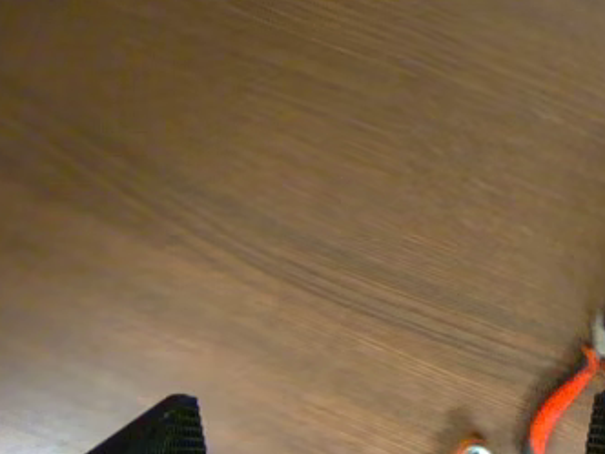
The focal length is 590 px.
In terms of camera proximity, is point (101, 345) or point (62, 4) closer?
point (101, 345)

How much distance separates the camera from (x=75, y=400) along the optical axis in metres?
0.424

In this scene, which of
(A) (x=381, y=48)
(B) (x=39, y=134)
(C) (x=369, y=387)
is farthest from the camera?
(B) (x=39, y=134)

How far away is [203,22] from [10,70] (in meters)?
0.146

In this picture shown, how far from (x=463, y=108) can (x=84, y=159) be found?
0.882 ft

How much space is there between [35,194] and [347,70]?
0.236 m

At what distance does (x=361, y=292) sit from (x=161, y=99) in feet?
0.652

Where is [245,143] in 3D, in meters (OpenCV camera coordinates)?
(-0.038, -0.059, 0.424)

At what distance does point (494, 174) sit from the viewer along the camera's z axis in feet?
1.264

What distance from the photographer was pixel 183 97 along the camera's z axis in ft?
1.438

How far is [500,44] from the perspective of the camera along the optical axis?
1.300ft

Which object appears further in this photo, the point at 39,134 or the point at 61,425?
the point at 39,134

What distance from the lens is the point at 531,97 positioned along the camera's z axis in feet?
1.269

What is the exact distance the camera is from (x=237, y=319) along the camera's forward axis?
40.8cm

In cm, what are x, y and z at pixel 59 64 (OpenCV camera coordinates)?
(-17.4, -11.8, 46.1)

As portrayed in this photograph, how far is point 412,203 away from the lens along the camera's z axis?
0.394 metres

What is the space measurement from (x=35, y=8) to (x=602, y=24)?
0.414 meters

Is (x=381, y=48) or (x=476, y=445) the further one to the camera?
(x=381, y=48)

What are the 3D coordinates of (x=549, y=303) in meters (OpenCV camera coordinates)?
(0.161, 0.050, 0.367)

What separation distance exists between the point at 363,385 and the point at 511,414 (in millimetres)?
96

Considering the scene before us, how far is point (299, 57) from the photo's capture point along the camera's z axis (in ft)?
1.393

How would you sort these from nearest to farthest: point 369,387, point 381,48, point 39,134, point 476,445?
point 476,445, point 369,387, point 381,48, point 39,134

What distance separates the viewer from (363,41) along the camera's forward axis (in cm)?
41.7
